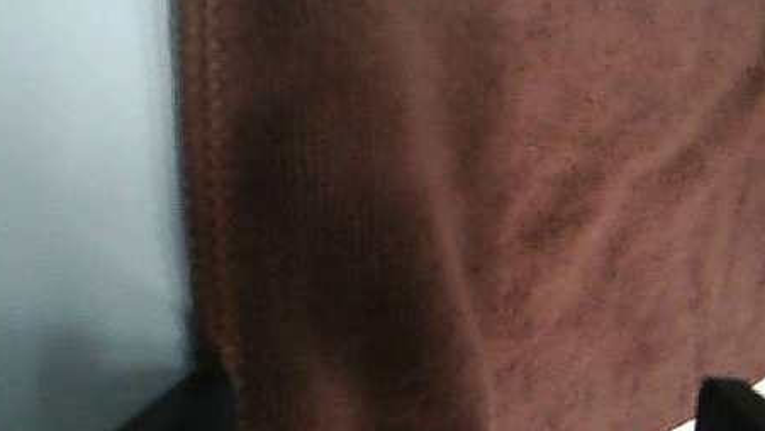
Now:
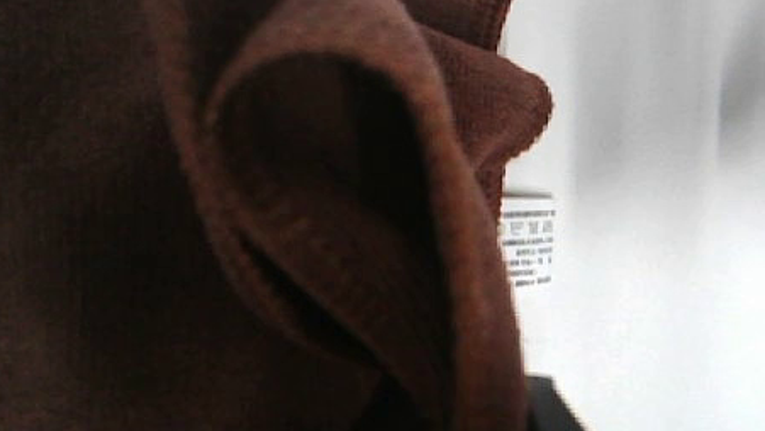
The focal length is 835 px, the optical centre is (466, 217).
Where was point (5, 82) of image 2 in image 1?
out of view
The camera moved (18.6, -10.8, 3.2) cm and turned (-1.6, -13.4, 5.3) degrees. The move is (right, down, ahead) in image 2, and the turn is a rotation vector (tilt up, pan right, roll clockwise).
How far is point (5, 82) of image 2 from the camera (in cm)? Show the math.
In image 1: out of view, so can't triangulate
Depth by eye ≈ 13.1 cm
